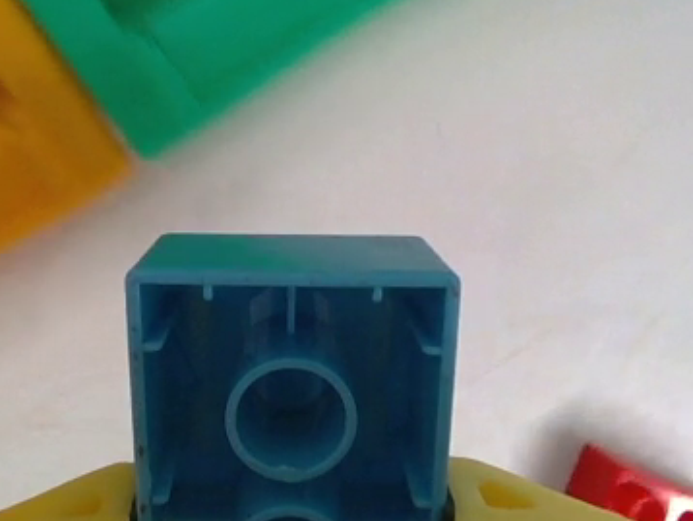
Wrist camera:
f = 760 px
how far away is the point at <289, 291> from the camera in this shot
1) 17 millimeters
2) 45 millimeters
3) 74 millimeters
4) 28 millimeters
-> 3
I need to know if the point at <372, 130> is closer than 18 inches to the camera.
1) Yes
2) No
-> 1
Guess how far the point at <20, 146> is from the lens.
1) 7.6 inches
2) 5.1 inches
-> 2
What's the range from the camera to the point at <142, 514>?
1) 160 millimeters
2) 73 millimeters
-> 2
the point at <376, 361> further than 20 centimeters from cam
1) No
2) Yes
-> 1
